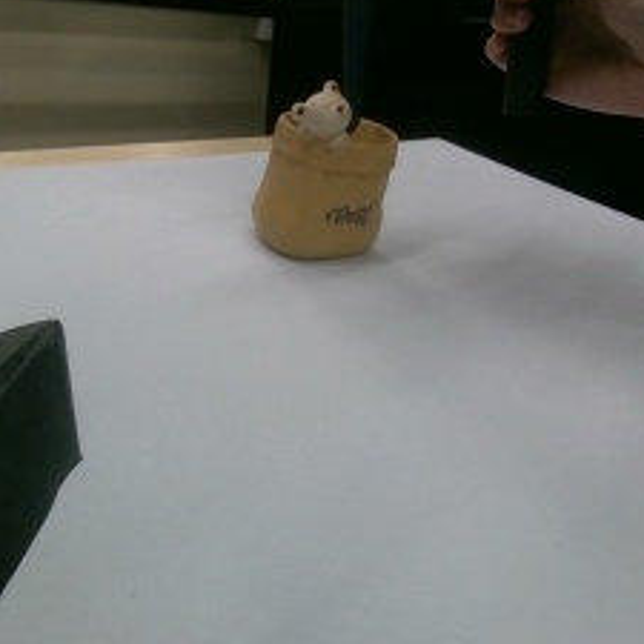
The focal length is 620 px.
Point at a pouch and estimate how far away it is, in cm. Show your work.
Pixel: (324, 184)
Edge pixels: (304, 258), (348, 101)
Apparent size = sqrt((348 - 304)**2 + (258 - 101)**2) = 163 px
Actual size ~ 9.5 cm
Depth = focal length * actual size / apparent size = 620 * 9.5 / 163 = 36.1 cm
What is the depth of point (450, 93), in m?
1.245
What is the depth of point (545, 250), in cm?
47.0
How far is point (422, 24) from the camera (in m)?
1.280
